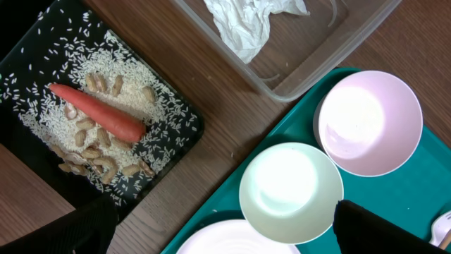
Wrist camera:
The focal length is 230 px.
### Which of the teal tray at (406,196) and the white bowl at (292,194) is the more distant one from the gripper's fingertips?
The teal tray

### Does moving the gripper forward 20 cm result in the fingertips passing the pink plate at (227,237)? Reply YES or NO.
YES

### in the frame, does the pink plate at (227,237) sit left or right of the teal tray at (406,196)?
Left

